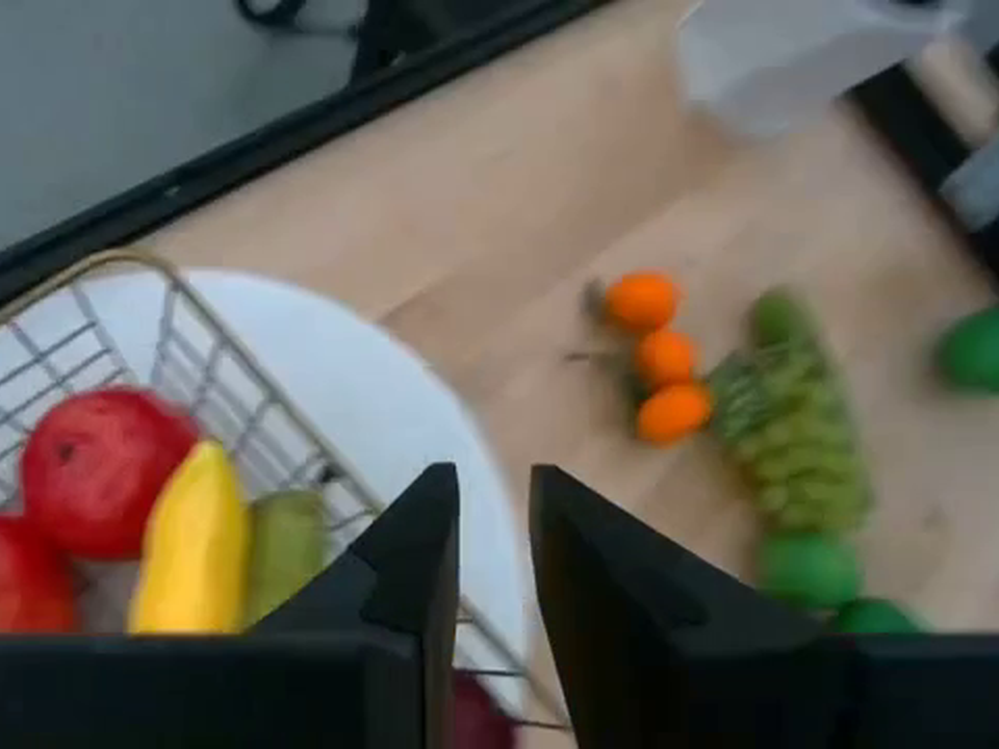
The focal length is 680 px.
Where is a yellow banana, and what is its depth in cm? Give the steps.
Location: (198, 531)
Edge pixels: (147, 534), (249, 543)
Apparent size = sqrt((249 - 147)^2 + (543 - 534)^2) = 102 px
True size ≈ 3.6 cm
Depth = focal length * true size / apparent size = 680 * 3.6 / 102 = 24.0 cm
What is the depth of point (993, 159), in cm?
58.4
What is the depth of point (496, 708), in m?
0.265
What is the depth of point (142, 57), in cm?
131.4
